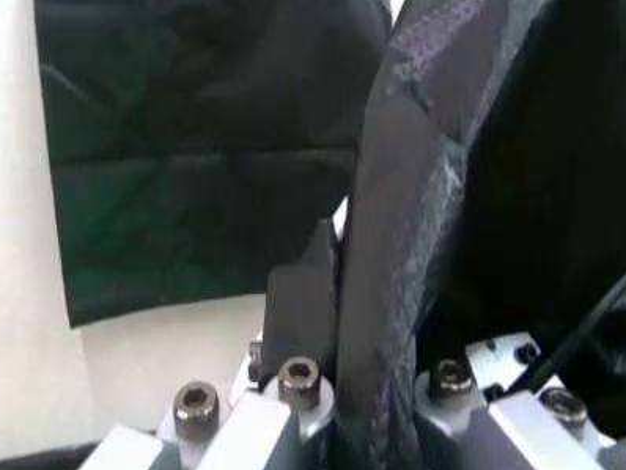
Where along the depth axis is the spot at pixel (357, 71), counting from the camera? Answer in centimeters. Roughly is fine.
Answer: The spot at pixel (357, 71) has a depth from the camera of 49 cm.
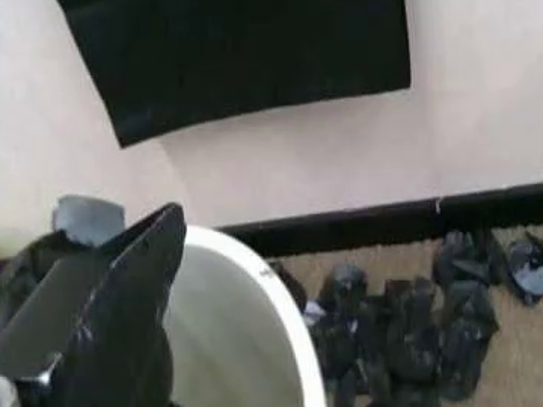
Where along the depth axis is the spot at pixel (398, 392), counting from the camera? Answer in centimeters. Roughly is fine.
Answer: The spot at pixel (398, 392) has a depth from the camera of 53 cm.
